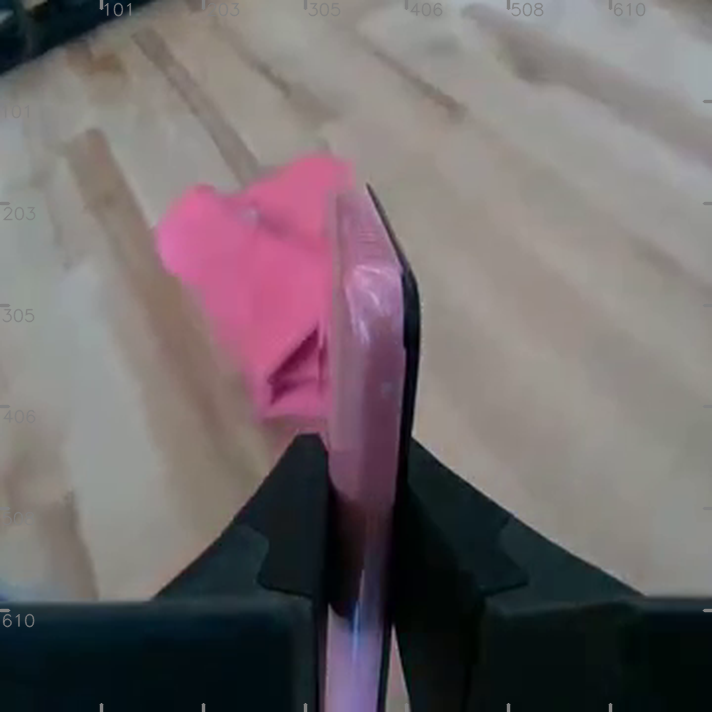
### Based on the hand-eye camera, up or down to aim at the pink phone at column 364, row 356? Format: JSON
{"result": "up"}

